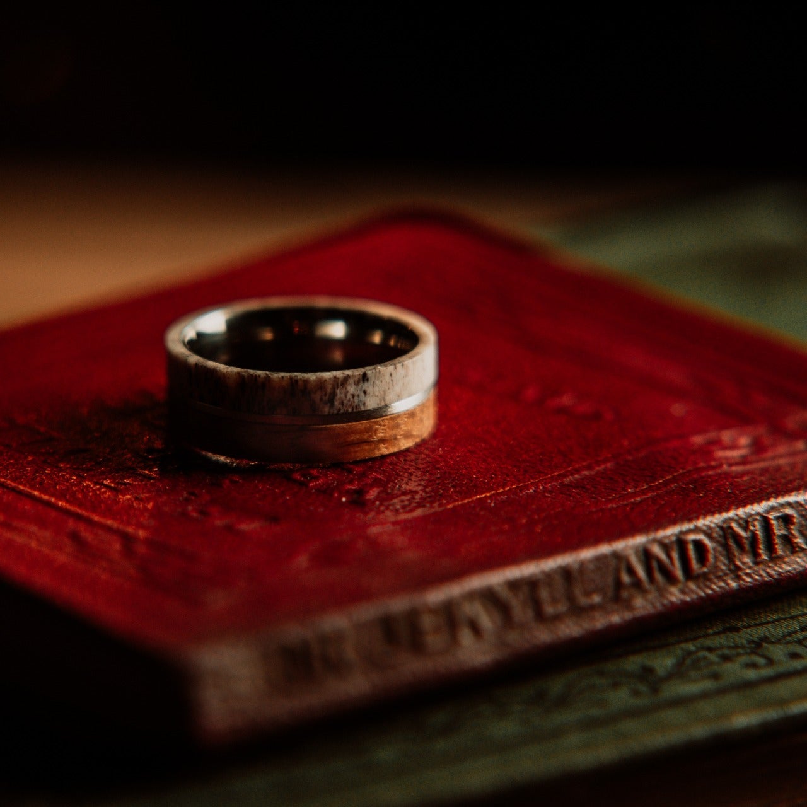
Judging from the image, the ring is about 2.3 cm long.
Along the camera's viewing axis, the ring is 13.8 cm out.
